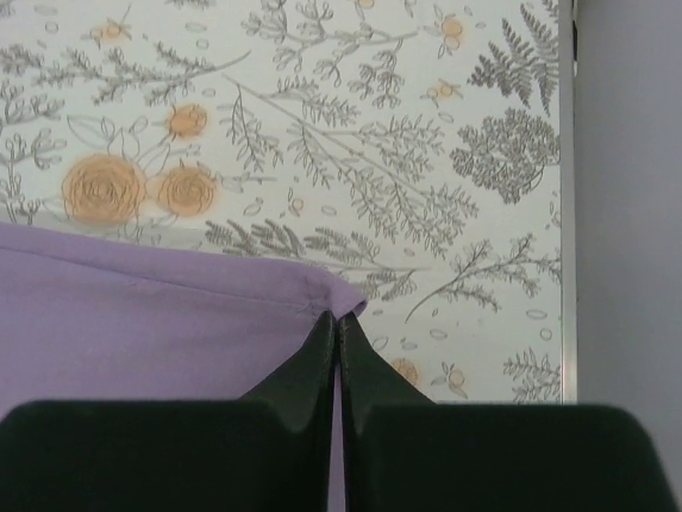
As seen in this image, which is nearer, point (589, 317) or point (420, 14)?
point (589, 317)

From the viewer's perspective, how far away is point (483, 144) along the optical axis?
0.877 ft

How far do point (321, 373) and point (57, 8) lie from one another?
270 mm

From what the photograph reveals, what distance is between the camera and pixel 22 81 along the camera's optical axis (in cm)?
24.1

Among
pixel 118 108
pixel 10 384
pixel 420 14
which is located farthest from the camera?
pixel 420 14

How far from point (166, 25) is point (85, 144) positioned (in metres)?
0.082

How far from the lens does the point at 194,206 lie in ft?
0.777

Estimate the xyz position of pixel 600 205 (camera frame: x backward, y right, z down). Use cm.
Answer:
(-27.2, 15.2, -3.0)

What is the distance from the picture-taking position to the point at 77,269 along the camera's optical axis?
0.227 metres

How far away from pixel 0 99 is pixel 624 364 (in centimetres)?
34.7

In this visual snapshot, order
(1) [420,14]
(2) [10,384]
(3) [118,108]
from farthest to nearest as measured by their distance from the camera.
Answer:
(1) [420,14], (3) [118,108], (2) [10,384]

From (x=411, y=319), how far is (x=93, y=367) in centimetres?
15.6

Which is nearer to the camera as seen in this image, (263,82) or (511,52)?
(263,82)

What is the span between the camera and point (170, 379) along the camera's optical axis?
0.730 feet

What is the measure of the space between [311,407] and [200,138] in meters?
0.203

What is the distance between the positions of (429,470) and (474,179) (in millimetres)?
247

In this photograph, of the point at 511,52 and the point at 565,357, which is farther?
the point at 511,52

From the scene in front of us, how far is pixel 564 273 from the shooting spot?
257 millimetres

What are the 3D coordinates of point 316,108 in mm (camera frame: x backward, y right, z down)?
(-259, -14, -81)

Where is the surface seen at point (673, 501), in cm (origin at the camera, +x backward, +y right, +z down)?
(-3.0, 2.2, 1.6)

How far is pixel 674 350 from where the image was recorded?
0.216 m

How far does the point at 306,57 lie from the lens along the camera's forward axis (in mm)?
266

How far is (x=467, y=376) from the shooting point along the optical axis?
0.767 ft
